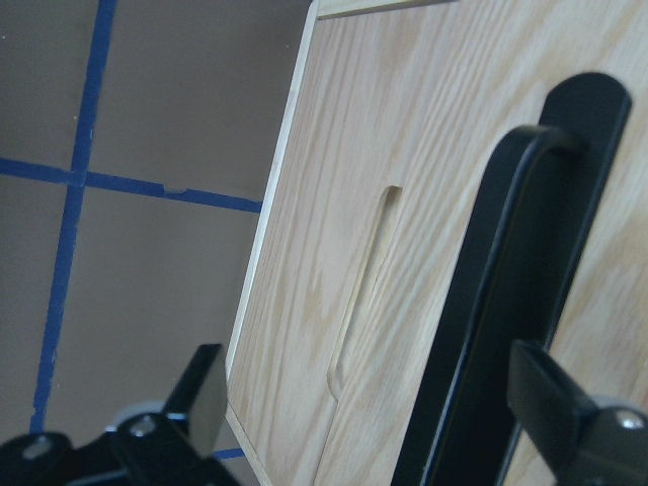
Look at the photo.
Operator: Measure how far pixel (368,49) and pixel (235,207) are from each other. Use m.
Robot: Around 0.161 meters
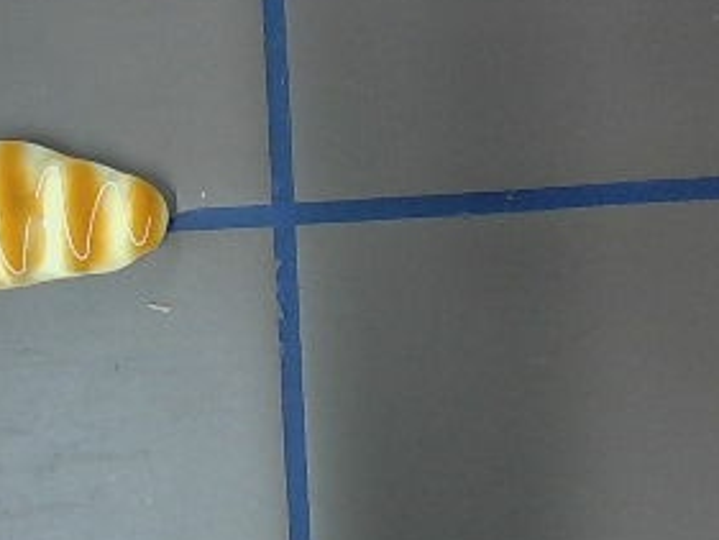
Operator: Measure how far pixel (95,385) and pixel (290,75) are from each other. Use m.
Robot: Around 0.162 meters
